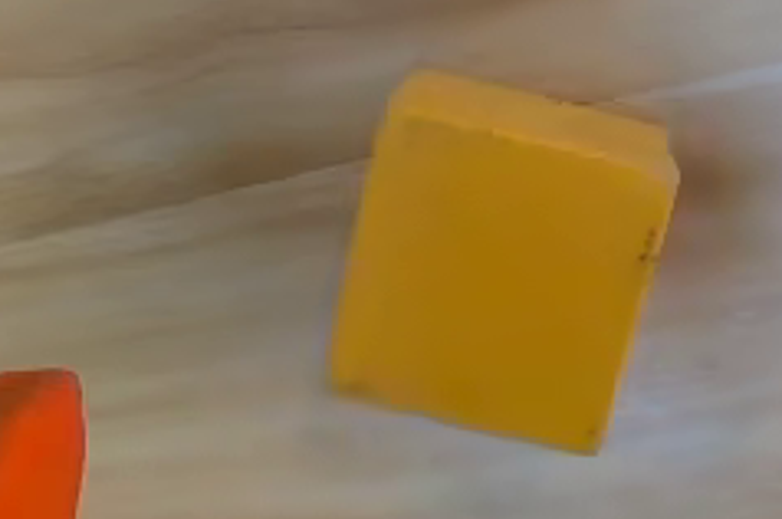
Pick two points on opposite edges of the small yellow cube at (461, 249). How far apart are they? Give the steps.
True size ≈ 3.8 cm
Opposite edges: (356, 224), (647, 294)
Apparent size = √((647 − 356)² + (294 − 224)²) = 299 px
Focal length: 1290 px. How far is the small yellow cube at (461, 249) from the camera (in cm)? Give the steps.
Distance = focal length × true size / apparent size = 1290 × 3.8 / 299 = 16.4 cm
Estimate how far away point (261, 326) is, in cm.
21.3
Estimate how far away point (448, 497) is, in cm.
22.0
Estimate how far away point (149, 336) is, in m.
0.216
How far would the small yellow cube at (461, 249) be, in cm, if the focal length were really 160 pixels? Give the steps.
Distance = focal length × true size / apparent size = 160 × 3.8 / 299 = 2.0 cm
